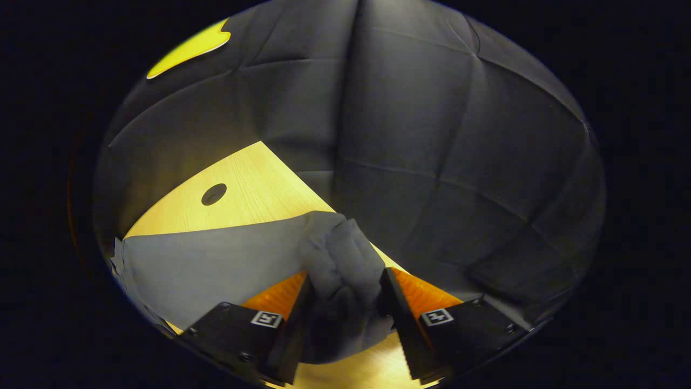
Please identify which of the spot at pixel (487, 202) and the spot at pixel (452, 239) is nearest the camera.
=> The spot at pixel (487, 202)
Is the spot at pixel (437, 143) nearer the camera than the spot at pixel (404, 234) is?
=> Yes
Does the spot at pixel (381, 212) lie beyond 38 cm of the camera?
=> Yes
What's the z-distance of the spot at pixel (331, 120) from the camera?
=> Approximately 45.2 cm
